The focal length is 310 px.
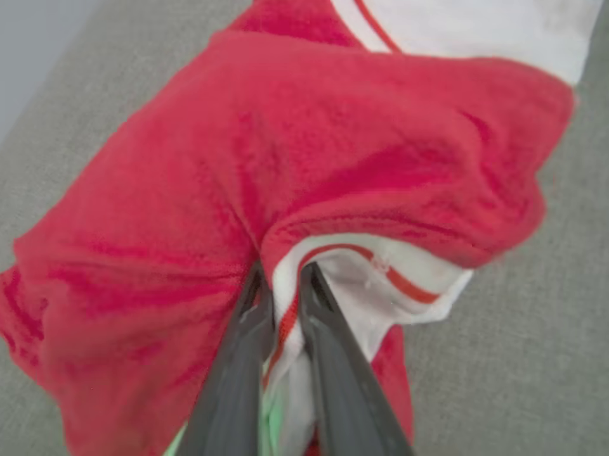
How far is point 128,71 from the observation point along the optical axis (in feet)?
0.626

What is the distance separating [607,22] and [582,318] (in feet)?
0.489

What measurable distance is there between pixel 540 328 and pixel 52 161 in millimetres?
255

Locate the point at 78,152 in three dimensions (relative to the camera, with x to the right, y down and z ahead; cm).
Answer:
(-13.3, -4.4, 17.4)

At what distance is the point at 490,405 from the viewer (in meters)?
0.108

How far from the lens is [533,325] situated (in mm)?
114

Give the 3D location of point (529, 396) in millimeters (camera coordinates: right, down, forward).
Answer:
(76, 57, 108)

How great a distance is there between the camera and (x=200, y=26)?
7.67 inches

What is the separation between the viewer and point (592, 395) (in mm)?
107

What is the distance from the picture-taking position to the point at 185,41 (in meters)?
0.191

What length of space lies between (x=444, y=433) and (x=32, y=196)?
23.3 cm

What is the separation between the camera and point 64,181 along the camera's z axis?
0.546 ft

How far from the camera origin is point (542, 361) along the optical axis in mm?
111

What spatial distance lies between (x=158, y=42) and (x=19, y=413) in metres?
0.220

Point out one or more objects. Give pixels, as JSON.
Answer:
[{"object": "garment", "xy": [295, 158]}]
